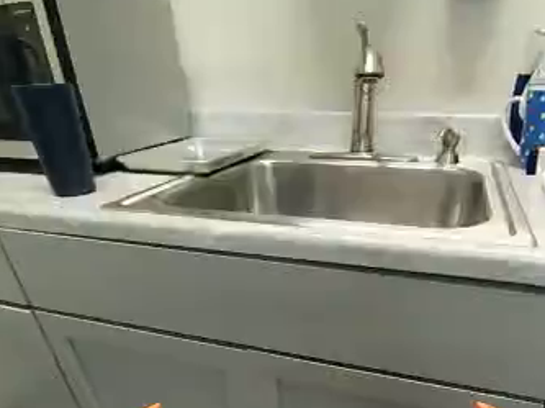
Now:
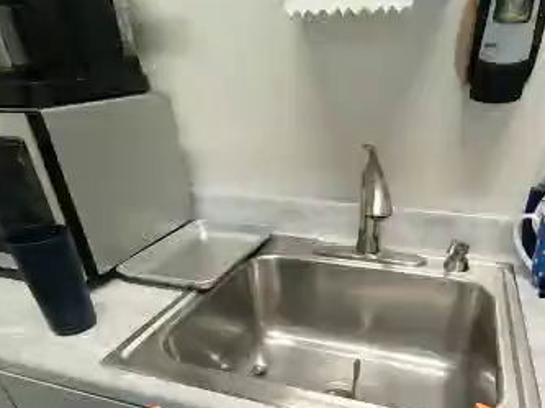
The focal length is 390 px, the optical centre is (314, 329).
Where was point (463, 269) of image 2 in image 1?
[454, 162]
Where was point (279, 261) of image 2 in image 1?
[275, 165]
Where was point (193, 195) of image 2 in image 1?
[192, 115]
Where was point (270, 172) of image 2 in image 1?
[267, 86]
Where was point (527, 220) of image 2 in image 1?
[515, 103]
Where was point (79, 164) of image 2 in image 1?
[83, 41]
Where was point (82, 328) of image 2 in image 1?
[83, 192]
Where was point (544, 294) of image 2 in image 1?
[532, 171]
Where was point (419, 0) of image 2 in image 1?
out of view
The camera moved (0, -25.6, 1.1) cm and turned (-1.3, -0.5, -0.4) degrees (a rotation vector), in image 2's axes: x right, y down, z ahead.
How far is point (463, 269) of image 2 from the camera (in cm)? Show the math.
In image 1: (454, 162)
Lens distortion: small
With the camera's turn undone = (454, 162) rotated by (1.3, 0.5, 0.4) degrees = (460, 152)
Disparity in y = 152 − 269 = -117 px
Pixels from centre = 152 − 329 = -177 px
Depth = (focal length × move down − pixels from centre × move ahead) ÷ disparity = (390 × (-25.6) − (-177) × 1.1) ÷ (-117) = (-9984 − (-194.7)) ÷ (-117) = -9789.3 ÷ (-117) = 83.7 cm
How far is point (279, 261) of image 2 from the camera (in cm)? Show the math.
In image 1: (275, 165)
Lens distortion: small
With the camera's turn undone = (275, 165) rotated by (1.3, 0.5, 0.4) degrees = (279, 154)
Disparity in y = 154 − 261 = -107 px
Pixels from centre = 154 − 329 = -175 px
Depth = (focal length × move down − pixels from centre × move ahead) ÷ disparity = (390 × (-25.6) − (-175) × 1.1) ÷ (-107) = (-9984 − (-192.5)) ÷ (-107) = -9791.5 ÷ (-107) = 91.5 cm
